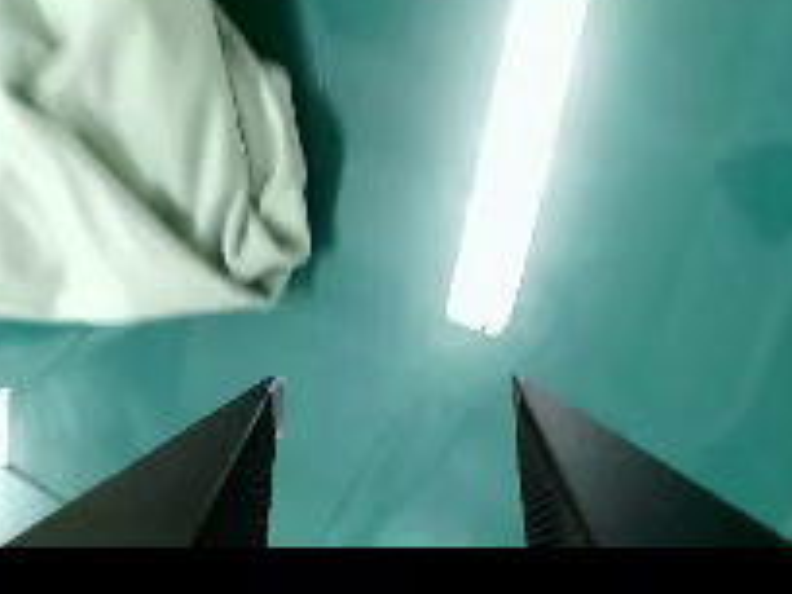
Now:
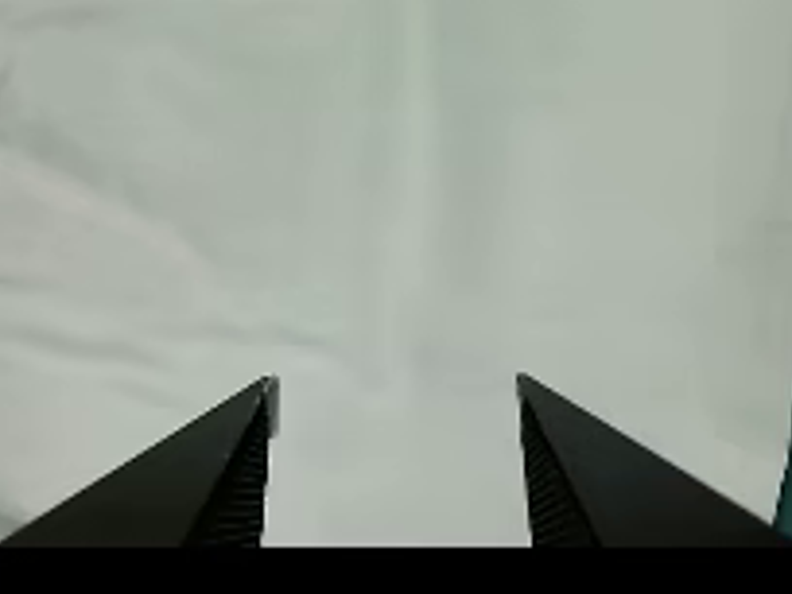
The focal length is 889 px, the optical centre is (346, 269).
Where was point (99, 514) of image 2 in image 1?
on the gripper
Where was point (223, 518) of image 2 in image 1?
on the gripper
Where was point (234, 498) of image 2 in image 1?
on the gripper
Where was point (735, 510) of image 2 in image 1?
on the gripper
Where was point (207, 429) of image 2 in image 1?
on the gripper
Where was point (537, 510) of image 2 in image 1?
on the gripper
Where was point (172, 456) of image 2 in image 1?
on the gripper
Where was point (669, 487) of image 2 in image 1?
on the gripper
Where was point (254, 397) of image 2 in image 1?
on the gripper
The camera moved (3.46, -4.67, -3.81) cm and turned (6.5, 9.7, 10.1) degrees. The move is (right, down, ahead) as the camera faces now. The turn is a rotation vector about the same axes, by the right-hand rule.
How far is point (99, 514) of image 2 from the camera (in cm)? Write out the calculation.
Match in image 1: it moves with the camera, so can't triangulate
Depth by eye ≈ 11.2 cm
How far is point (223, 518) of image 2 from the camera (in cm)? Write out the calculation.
Match in image 1: it moves with the camera, so can't triangulate
Depth by eye ≈ 13.5 cm
